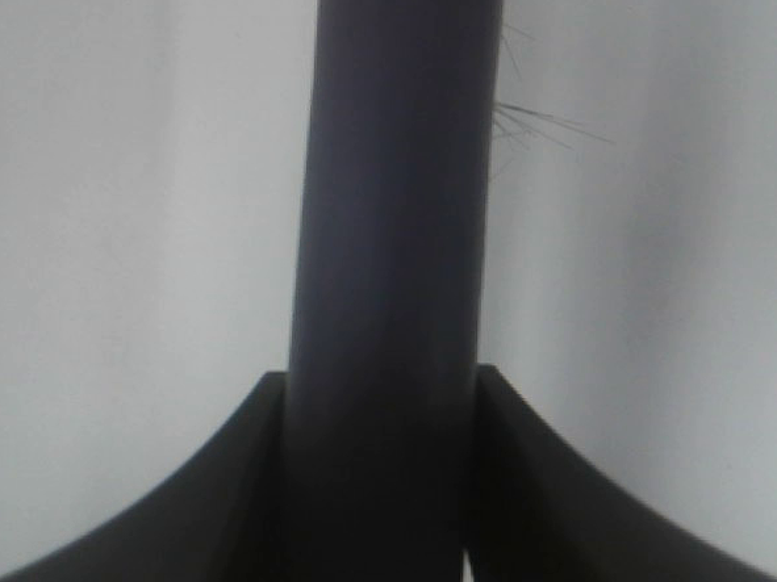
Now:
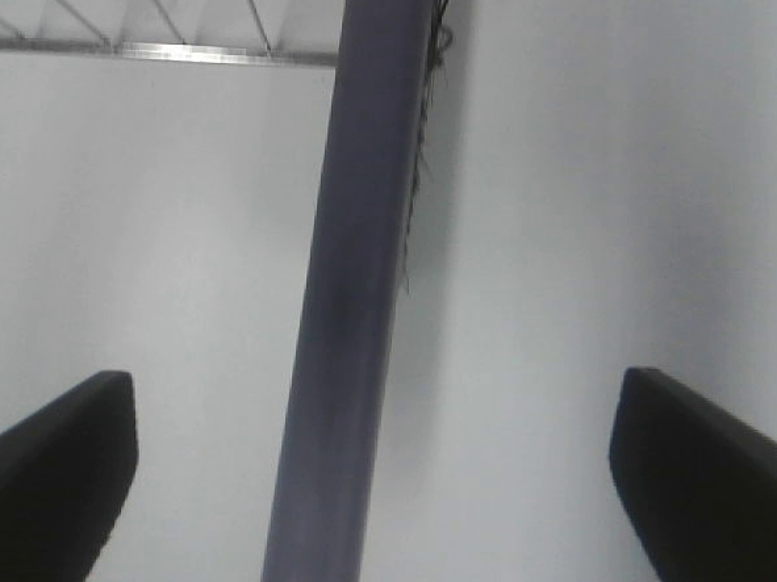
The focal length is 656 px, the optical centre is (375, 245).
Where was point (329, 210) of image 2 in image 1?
moved
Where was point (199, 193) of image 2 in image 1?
[122, 46]
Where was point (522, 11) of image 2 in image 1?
out of view
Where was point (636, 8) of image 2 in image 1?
out of view
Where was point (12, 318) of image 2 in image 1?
out of view
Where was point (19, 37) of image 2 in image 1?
out of view
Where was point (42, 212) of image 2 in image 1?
out of view
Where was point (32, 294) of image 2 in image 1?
out of view
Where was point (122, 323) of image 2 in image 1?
[32, 200]
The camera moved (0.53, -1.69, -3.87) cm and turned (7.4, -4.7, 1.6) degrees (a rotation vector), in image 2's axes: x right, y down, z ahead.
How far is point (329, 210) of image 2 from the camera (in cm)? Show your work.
In image 1: it moved, so can't triangulate
Depth by eye ~ 21.3 cm
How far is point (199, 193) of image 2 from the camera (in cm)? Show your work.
In image 1: (122, 46)
Lens distortion: small
Without the rotation = (122, 46) rotated by (-7.4, 4.7, -1.6) degrees = (184, 146)
Shift in y = 146 - 193 = -47 px
Pixels from centre = 146 - 245 = -99 px
Depth = (focal length * move down - pixels from centre * move ahead) / shift = (656 * (-1.69) - (-99) * (-3.87)) / (-47) = (-1108.64 - 383.13) / (-47) = -1491.77 / (-47) = 31.7 cm
